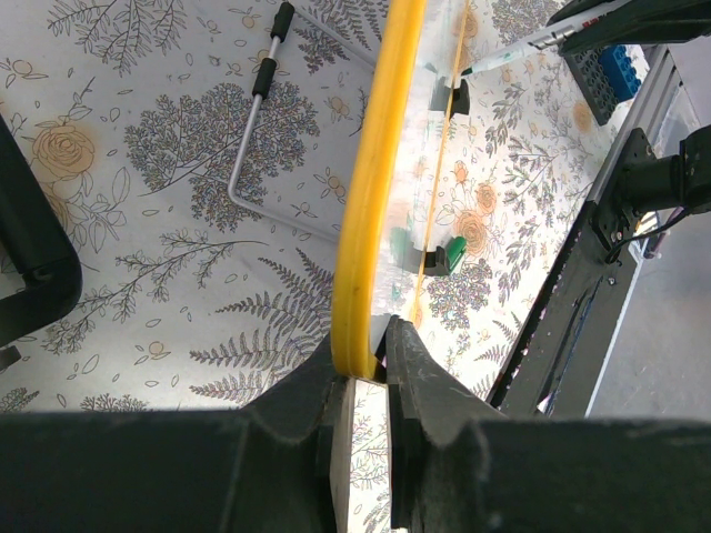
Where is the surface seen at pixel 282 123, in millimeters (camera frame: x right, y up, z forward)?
(-49, 97, 330)

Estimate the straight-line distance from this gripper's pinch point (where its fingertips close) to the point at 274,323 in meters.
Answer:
0.175

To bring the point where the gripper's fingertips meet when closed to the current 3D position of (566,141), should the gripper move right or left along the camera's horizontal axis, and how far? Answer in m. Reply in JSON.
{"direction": "right", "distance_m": 0.235}

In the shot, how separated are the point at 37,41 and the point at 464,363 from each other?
0.361 metres

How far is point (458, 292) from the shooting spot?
1.347 feet

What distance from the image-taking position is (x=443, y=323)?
39.8cm

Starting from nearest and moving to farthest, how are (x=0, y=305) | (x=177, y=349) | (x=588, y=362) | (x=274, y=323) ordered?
(x=0, y=305) < (x=177, y=349) < (x=274, y=323) < (x=588, y=362)

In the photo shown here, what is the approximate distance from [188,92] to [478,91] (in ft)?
0.909

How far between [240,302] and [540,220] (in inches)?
13.08

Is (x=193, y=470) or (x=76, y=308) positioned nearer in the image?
(x=193, y=470)

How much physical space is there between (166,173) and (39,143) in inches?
2.41

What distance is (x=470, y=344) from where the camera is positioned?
1.354 feet

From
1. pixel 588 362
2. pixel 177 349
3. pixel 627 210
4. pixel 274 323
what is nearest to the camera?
pixel 177 349

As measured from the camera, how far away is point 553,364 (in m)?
0.476

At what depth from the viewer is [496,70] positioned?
473mm

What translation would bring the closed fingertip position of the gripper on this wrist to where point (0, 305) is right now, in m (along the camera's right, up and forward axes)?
(-0.155, 0.004, 0.058)

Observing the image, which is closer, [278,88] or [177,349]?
[177,349]

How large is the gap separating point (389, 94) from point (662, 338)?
68.6 cm

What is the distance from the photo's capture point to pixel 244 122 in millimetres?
315

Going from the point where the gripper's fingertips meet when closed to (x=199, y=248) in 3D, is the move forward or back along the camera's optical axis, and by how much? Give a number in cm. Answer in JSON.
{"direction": "forward", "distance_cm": 14.2}

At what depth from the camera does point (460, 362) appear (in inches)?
15.88

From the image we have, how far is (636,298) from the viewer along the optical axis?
0.586 metres

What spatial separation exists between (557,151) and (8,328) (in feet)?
1.671

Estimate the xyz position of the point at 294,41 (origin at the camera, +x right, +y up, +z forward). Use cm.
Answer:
(-4.3, 16.0, 34.2)

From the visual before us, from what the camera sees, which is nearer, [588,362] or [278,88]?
[278,88]

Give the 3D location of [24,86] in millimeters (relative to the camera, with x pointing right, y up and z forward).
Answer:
(-167, 91, 250)

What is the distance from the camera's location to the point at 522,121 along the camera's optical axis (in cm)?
48.9
